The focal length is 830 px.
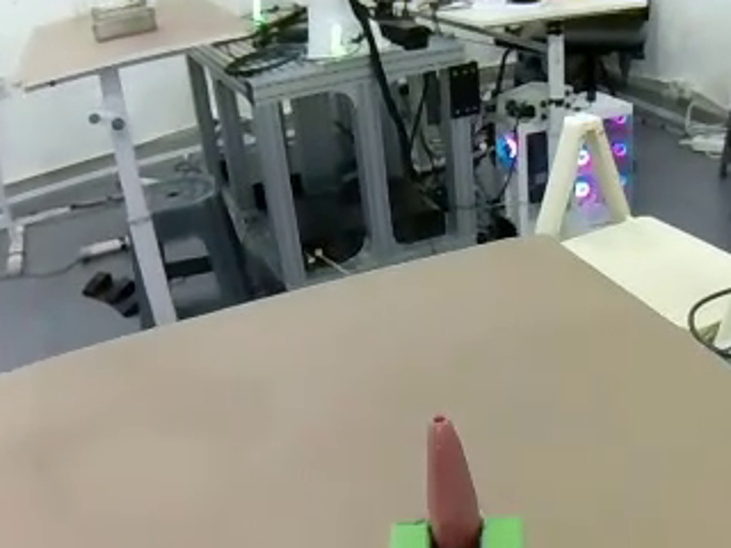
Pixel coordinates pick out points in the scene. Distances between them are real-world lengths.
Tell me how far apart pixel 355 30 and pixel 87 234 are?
1.800 m

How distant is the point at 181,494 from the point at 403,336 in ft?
0.667

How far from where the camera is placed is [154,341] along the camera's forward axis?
625 mm

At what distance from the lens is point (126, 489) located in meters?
0.470

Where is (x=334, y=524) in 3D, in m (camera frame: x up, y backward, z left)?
(-0.133, -0.429, 0.018)

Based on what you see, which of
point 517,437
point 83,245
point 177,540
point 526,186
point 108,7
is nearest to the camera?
point 177,540

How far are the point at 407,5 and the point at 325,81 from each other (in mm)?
551

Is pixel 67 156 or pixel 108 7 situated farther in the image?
pixel 67 156

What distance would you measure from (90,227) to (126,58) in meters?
1.814

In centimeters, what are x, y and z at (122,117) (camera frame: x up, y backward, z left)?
(39.1, -198.0, 60.5)

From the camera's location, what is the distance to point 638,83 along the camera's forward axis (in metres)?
3.933

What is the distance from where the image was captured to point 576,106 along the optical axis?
262.1 cm

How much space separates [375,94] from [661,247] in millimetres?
1237

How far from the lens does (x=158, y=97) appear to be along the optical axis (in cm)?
377.4

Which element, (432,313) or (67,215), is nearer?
(432,313)

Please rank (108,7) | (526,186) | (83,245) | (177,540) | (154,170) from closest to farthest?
(177,540) → (108,7) → (526,186) → (83,245) → (154,170)

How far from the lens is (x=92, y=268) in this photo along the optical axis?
10.307ft

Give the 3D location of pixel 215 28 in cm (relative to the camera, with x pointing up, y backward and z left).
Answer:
(62.8, -204.4, 38.9)

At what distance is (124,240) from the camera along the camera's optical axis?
3260 millimetres

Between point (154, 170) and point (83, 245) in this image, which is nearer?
point (83, 245)

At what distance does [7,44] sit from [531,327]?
135.93 inches

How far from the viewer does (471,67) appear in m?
2.280

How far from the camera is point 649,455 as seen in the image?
448 mm
